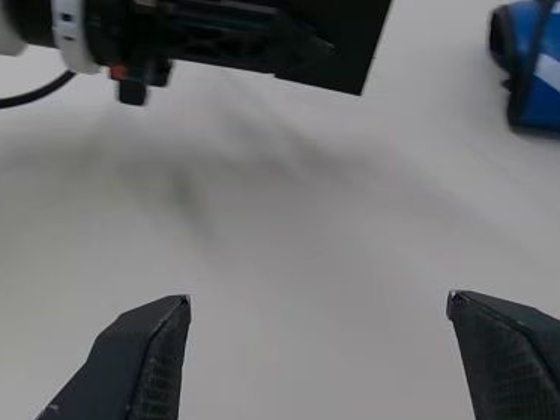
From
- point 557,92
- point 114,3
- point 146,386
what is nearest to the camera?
point 146,386

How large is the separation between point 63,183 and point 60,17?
8.7 centimetres

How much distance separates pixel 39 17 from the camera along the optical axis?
10.06 inches

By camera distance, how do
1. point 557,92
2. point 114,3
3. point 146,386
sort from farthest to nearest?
point 557,92
point 114,3
point 146,386

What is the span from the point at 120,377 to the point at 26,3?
0.231 metres

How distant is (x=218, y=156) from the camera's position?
322 mm

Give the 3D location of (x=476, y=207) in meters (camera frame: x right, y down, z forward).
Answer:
(0.098, -0.001, 0.300)

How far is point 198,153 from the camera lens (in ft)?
1.059

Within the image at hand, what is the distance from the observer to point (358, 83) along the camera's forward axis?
0.282 metres

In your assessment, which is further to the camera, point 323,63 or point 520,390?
point 323,63

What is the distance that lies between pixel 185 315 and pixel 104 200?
211mm

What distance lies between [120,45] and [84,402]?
0.213m

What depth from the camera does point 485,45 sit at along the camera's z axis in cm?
43.3

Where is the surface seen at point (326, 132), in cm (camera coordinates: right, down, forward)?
(2.6, -4.4, 34.6)

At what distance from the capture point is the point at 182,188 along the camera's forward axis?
0.986ft

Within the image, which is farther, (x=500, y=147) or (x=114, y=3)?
(x=500, y=147)

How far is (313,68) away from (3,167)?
16.7 centimetres

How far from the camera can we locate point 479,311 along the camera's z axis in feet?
0.300

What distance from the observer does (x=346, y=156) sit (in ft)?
1.079

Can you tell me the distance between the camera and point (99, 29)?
0.249 metres

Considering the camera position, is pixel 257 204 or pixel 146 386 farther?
pixel 257 204

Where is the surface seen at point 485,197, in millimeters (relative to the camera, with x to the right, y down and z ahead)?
(105, -6, 307)
